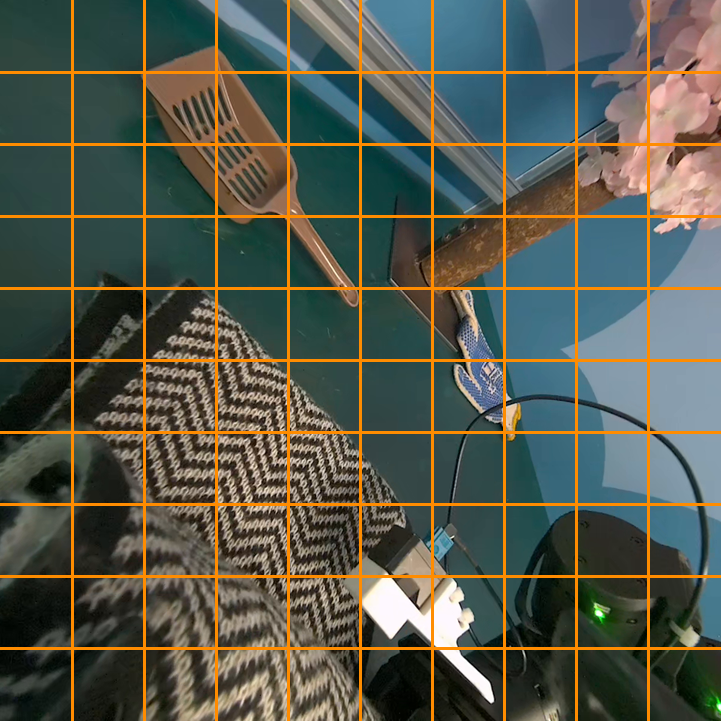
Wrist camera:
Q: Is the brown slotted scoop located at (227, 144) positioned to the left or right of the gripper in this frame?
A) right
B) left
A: B
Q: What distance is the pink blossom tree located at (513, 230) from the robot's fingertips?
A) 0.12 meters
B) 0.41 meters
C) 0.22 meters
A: B
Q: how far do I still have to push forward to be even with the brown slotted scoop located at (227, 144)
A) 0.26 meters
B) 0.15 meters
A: A
